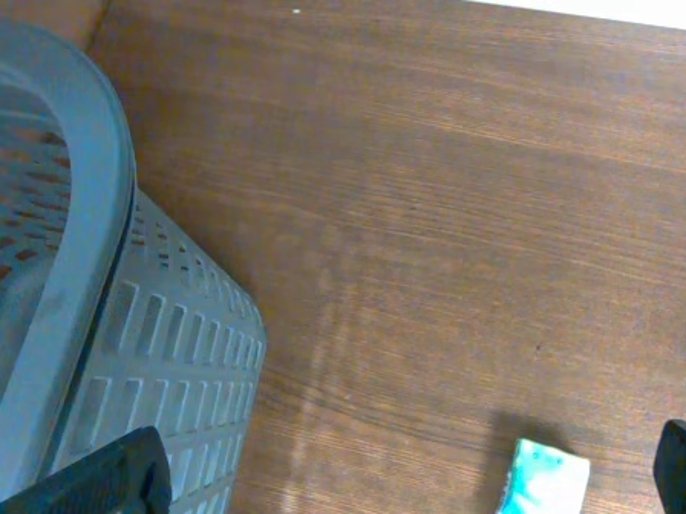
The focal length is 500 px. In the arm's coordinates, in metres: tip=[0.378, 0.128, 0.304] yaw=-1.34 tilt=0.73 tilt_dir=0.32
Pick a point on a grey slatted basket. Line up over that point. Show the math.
Grey slatted basket: at (95, 338)
Going straight down, the gripper lands at: (446, 425)
Gap right in the image ≈ -0.103 m
Gap up in the image ≈ 0.029 m
Image right, in the arm's axes = (cos(yaw), sin(yaw)) = (cos(-1.34), sin(-1.34)) = (0.229, -0.973)
Image up, in the arm's axes = (-sin(yaw), cos(yaw)) = (0.973, 0.229)
Move = gap right × image right + gap up × image up = -0.103 × (0.229, -0.973) + 0.029 × (0.973, 0.229) = (0.005, 0.107) m
Target = tip + move = (0.378, 0.128) + (0.005, 0.107) = (0.383, 0.235) m
Distance to move = √(0.005² + 0.107²) = 0.107 m
Lined up before the move (within 0.02 m)? 0.107 ≥ 0.02, so no
